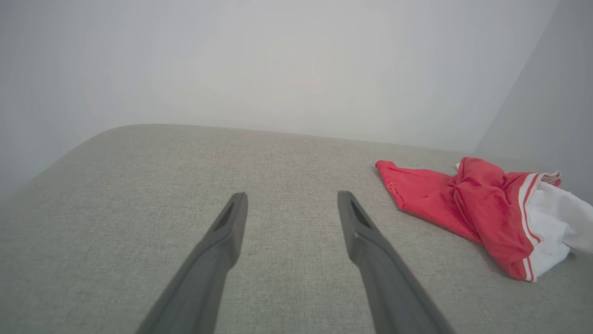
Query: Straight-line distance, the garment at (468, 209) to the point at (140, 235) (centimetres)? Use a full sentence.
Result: The distance separating the garment at (468, 209) and the point at (140, 235) is roughly 36.6 centimetres.
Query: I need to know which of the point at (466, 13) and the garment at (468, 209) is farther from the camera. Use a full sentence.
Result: Of the point at (466, 13) and the garment at (468, 209), the camera is farther from the point at (466, 13).
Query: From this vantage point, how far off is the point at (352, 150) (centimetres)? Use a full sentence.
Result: The z-distance from the camera to the point at (352, 150) is 42.9 centimetres.
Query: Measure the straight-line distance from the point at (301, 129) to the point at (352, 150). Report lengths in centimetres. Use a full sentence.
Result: The point at (352, 150) lies at a distance from the point at (301, 129) of about 26.6 centimetres.
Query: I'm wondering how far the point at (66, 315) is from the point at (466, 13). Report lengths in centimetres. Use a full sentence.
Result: The distance separating the point at (466, 13) and the point at (66, 315) is roughly 85.4 centimetres.
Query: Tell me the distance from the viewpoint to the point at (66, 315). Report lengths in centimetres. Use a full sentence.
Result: The depth of the point at (66, 315) is 15.7 centimetres.
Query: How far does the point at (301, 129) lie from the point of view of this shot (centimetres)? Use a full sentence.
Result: The point at (301, 129) lies at roughly 66.3 centimetres from the camera.
